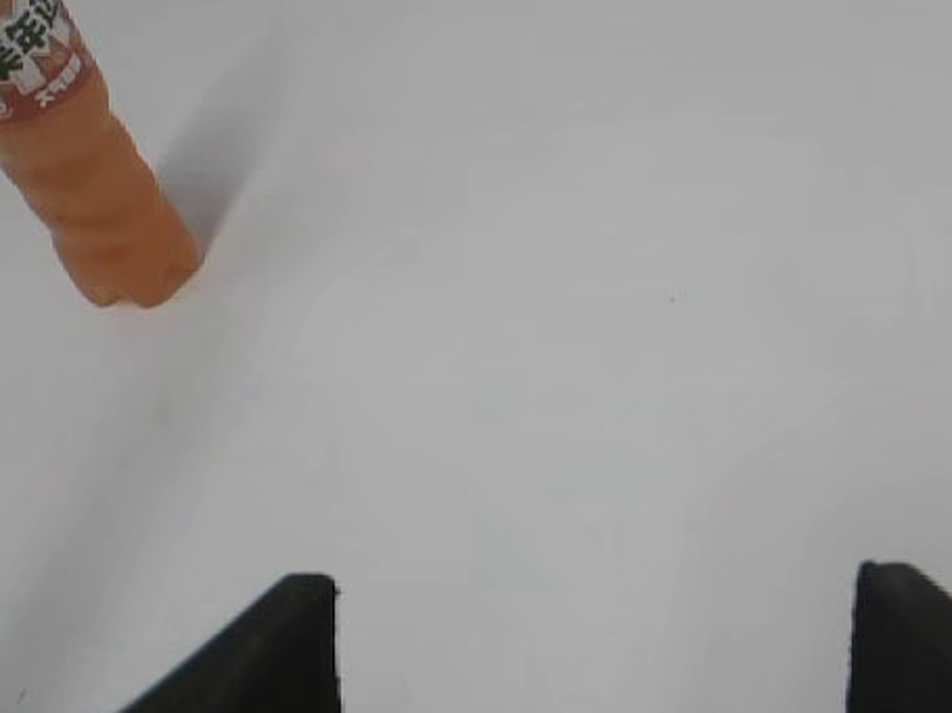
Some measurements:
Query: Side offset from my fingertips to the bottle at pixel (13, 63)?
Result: Maybe 178 mm left.
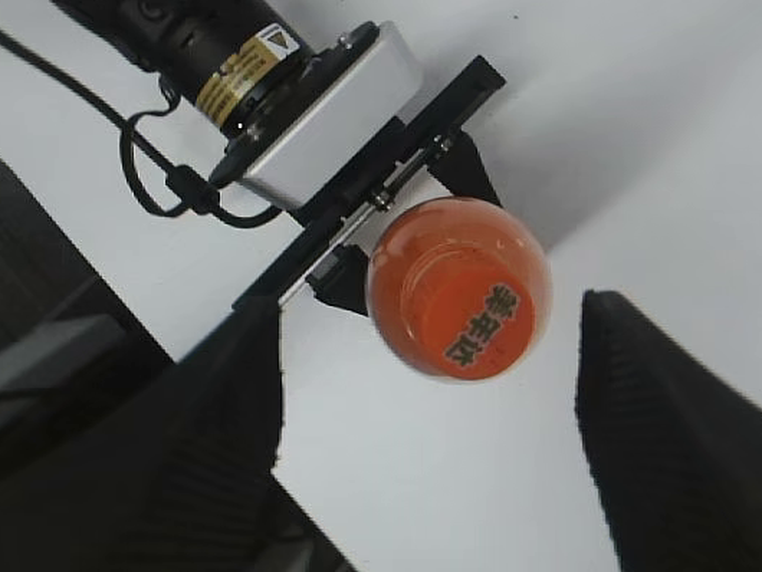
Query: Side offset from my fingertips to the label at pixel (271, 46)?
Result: Maybe 65 mm left.
